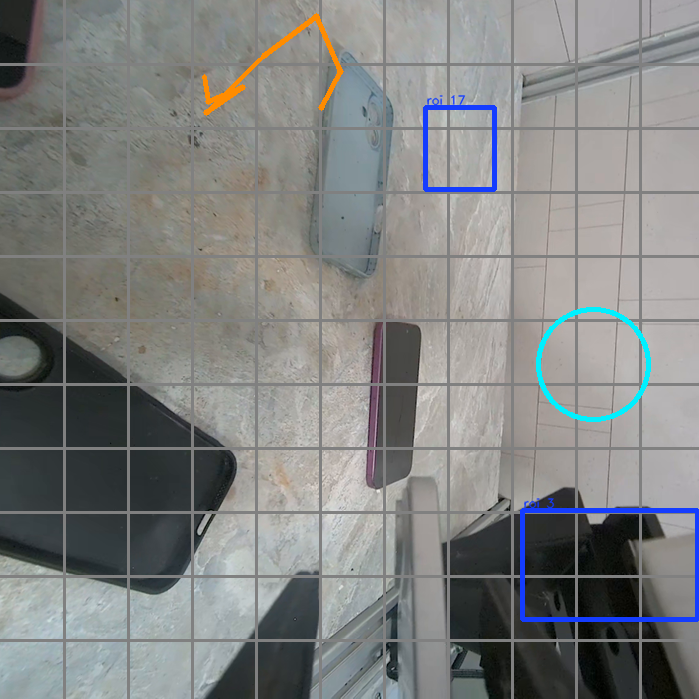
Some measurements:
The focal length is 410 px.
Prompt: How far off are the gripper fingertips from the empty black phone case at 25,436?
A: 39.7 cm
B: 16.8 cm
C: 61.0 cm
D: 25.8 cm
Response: B

